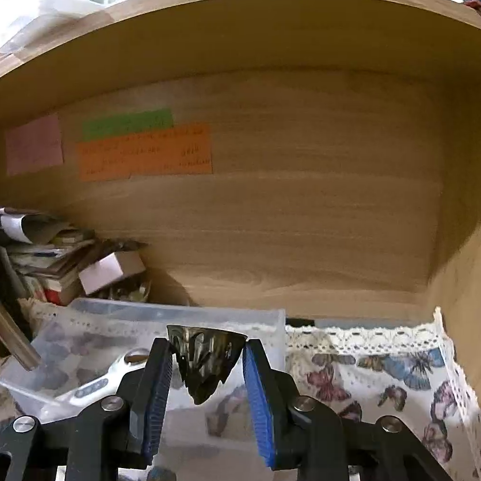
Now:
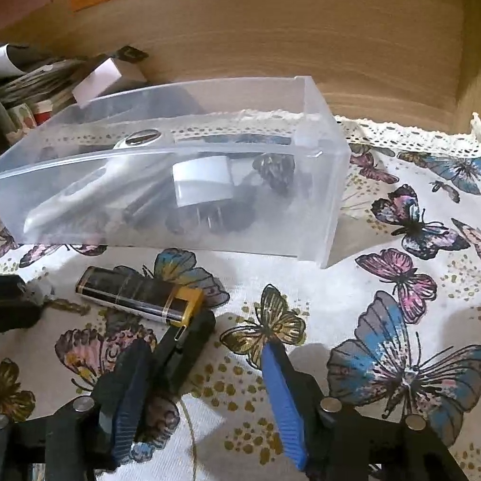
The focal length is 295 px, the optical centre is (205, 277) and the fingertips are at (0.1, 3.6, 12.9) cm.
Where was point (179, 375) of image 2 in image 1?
out of view
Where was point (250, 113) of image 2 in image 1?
[233, 324]
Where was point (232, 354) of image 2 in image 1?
out of view
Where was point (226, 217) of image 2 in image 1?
[201, 443]
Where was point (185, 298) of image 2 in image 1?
out of view
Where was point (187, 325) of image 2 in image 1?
out of view
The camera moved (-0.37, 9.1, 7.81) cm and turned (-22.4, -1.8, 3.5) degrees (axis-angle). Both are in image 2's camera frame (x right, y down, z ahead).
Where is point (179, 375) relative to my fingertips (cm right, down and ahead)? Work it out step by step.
Match in image 1: out of view, so can't triangulate
Depth by eye ≈ 12.9 cm
Right of the camera ≈ -1.2 cm
Down from the camera ≈ 4.5 cm
From the fingertips = (right, down, depth) - fingertips = (-1.2, 4.5, 12.9) - (0.1, 3.6, 12.9) = (-1.3, 0.9, 0.0) cm
Between the fingers? yes
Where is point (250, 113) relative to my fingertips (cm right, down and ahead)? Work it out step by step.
Match in image 1: (233, 324)
Lens distortion: too large to triangulate
Depth by eye ≈ 28.0 cm
Right of the camera ≈ 4.9 cm
Down from the camera ≈ -17.8 cm
From the fingertips = (right, down, depth) - fingertips = (4.9, -17.8, 28.0) - (0.1, 3.6, 12.9) = (4.8, -21.4, 15.1) cm
Between the fingers? no
